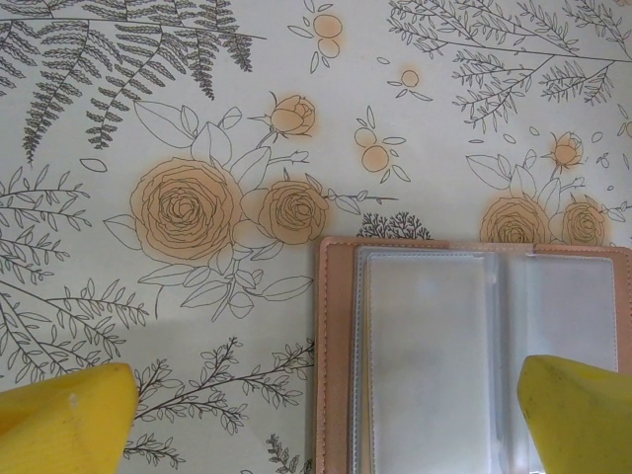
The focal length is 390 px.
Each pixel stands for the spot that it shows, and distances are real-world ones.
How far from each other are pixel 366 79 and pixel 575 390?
14.0 cm

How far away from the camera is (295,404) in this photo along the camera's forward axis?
5.88 inches

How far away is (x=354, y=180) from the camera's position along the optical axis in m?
0.163

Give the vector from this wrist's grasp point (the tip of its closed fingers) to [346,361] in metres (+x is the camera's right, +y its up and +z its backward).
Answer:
(0.009, -0.015, -0.060)

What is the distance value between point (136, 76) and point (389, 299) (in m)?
0.131

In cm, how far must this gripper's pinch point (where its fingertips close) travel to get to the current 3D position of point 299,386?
6.2

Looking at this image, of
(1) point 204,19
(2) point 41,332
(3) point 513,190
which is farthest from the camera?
(3) point 513,190

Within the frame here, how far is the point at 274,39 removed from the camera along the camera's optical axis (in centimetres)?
16.0

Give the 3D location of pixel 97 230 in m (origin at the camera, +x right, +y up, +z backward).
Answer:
(-0.080, 0.003, -0.137)

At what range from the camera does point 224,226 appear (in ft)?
0.487

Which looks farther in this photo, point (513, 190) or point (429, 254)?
point (513, 190)

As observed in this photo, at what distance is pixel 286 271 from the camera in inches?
6.02

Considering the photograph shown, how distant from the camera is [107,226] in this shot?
0.454 feet

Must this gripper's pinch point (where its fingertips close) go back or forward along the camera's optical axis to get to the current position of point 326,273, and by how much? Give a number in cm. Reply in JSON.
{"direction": "forward", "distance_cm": 6.0}

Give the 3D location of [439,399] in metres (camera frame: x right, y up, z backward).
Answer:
(0.051, -0.068, -0.161)

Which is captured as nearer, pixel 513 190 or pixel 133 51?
pixel 133 51

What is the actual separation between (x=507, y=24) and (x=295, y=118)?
123 millimetres

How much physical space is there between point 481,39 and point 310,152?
4.18 inches

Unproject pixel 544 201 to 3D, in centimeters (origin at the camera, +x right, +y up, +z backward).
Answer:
(11.0, 1.7, -18.7)

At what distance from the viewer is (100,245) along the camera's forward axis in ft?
0.450

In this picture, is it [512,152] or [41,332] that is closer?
[41,332]

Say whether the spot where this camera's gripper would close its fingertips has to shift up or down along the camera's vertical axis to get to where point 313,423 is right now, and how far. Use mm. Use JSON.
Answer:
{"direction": "down", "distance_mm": 39}

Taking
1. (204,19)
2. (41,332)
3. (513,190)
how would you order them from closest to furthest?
(41,332) < (204,19) < (513,190)

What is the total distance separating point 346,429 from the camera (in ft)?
0.496

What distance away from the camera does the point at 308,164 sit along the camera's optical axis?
0.521 ft

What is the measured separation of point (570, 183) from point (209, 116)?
17.5 centimetres

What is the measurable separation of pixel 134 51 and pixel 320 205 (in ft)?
0.304
